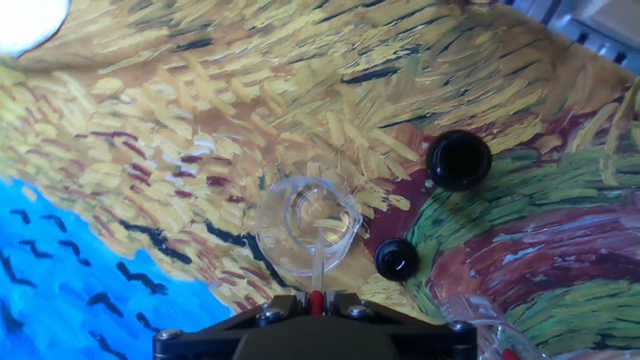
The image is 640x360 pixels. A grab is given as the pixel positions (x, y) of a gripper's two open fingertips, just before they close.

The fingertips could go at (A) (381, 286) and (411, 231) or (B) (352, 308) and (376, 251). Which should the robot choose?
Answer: A

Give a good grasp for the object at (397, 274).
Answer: [[363, 261], [427, 257]]

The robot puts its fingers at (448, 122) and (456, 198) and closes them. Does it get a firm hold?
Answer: Yes

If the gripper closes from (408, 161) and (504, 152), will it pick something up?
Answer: Yes

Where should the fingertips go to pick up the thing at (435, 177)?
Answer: [[447, 119], [462, 201]]

